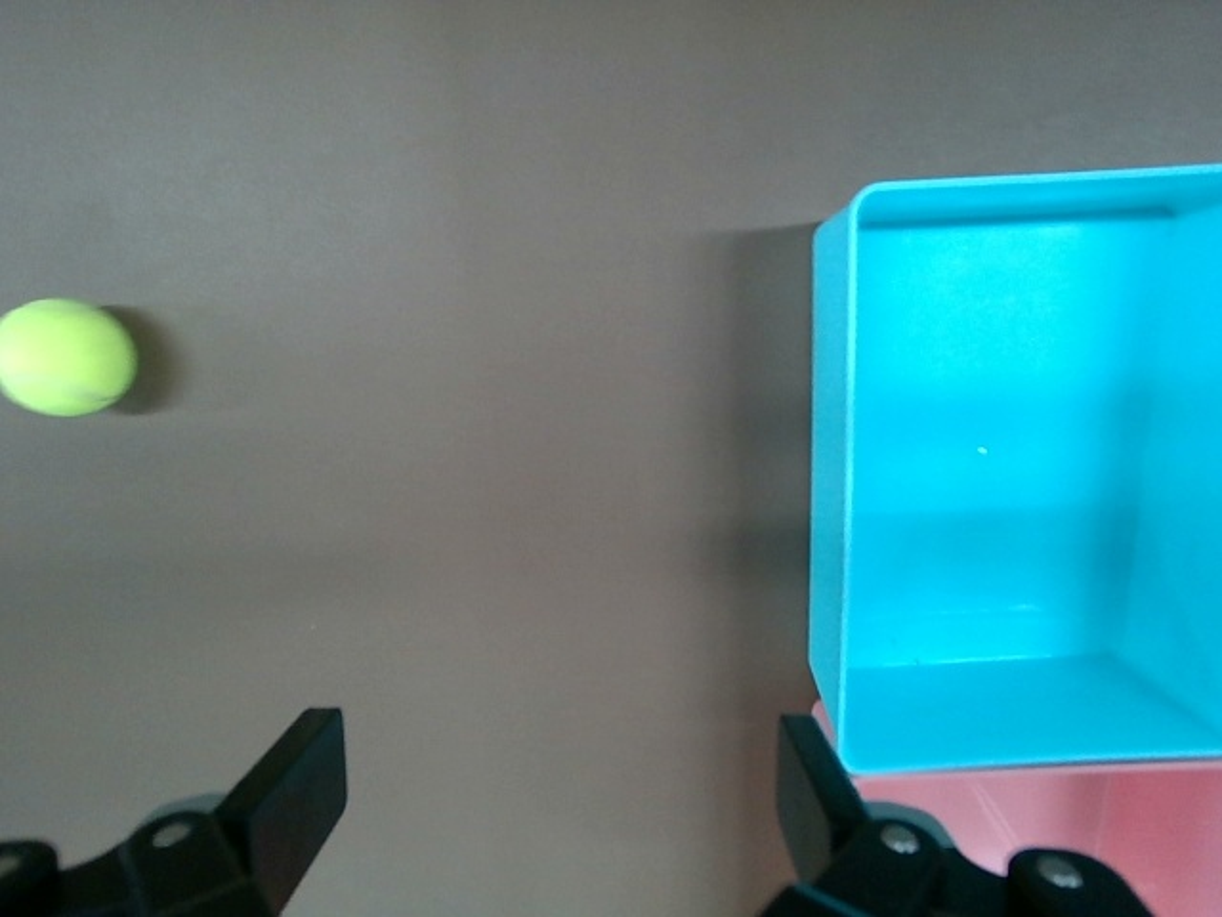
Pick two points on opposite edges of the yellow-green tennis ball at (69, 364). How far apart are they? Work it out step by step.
Actual size ≈ 6.8 cm
Endpoints: (69, 300), (69, 417)
Apparent size = 417 − 300 = 117 px
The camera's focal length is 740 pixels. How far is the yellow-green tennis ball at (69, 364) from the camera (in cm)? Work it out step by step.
Depth = focal length × actual size / apparent size = 740 × 6.8 / 117 = 43.0 cm
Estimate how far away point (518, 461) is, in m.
0.48
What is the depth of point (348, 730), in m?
0.52
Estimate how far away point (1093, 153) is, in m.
0.44
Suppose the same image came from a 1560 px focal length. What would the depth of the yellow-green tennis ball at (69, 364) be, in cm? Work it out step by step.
Depth = focal length × actual size / apparent size = 1560 × 6.8 / 117 = 90.7 cm
